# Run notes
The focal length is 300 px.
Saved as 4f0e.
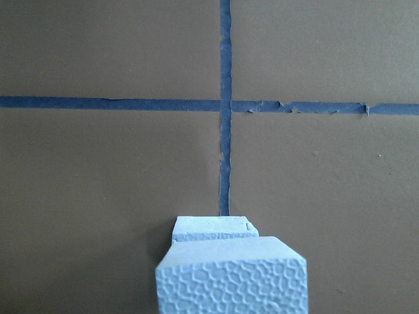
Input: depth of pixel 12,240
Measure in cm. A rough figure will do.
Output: 26 centimeters.
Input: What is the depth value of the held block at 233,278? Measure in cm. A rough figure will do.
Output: 13 centimeters.
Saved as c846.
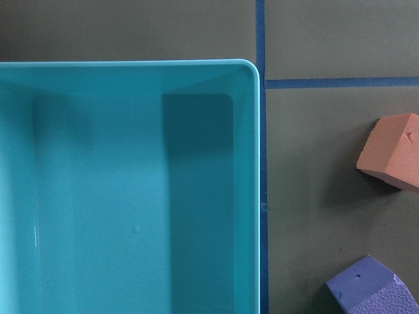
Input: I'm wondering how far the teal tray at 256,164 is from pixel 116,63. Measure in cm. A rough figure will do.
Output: 13 centimeters.
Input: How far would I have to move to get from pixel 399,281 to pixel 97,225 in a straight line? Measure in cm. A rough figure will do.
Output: 32 centimeters.
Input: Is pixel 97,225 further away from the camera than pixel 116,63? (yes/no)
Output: Yes.
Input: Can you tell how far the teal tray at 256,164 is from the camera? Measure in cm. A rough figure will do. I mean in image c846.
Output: 24 centimeters.
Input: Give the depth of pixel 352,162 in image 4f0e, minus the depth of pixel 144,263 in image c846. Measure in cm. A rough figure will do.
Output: -7 centimeters.
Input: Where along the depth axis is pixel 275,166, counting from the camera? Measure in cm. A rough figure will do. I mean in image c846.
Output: 34 centimeters.
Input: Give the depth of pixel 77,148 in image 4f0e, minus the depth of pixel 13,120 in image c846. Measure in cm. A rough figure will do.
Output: -5 centimeters.
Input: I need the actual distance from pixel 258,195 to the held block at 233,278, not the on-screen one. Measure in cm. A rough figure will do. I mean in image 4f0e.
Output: 14 centimeters.
